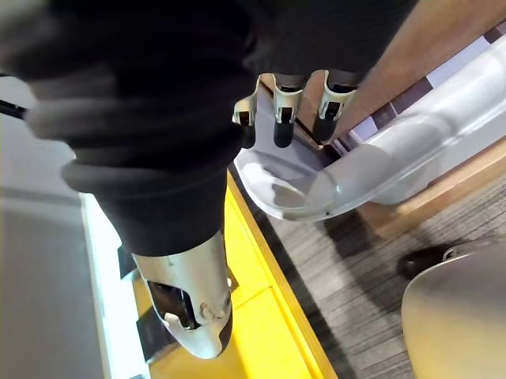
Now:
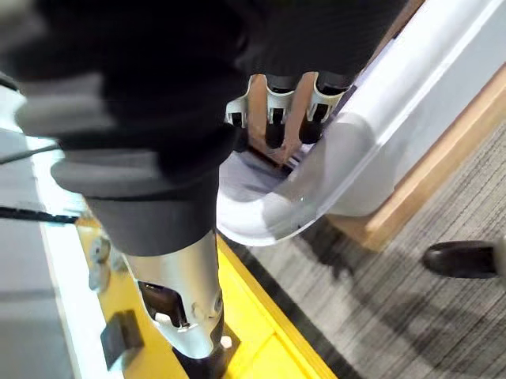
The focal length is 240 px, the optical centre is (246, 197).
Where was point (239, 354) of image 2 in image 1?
[235, 295]
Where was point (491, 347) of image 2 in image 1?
hidden
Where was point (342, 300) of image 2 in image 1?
[339, 273]
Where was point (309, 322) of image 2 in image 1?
[303, 284]
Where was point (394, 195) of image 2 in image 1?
[427, 190]
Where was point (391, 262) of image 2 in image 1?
[397, 252]
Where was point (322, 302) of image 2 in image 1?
[319, 270]
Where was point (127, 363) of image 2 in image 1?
[138, 277]
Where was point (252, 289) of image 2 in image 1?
[259, 244]
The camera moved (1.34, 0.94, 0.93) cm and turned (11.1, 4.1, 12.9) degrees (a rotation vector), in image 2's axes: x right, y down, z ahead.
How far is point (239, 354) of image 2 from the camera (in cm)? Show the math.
In image 1: (235, 295)
Lens distortion: small
Without the rotation = (235, 295) rotated by (-11.1, -4.1, -12.9) degrees = (246, 357)
Shift in x = 246 - 239 = 7 px, too small to triangulate
Depth ≈ 46.9 cm
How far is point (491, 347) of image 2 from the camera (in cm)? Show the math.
In image 1: hidden, so can't triangulate
Depth ≈ 43.0 cm
